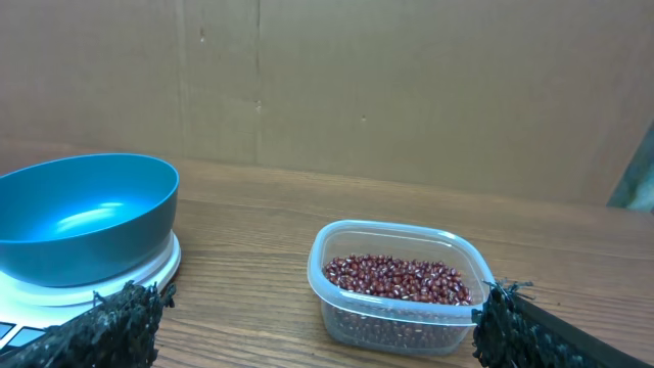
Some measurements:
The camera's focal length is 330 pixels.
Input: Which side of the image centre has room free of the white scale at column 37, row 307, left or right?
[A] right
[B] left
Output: A
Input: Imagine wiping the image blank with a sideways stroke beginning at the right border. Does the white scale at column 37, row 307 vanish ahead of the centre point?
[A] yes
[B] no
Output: B
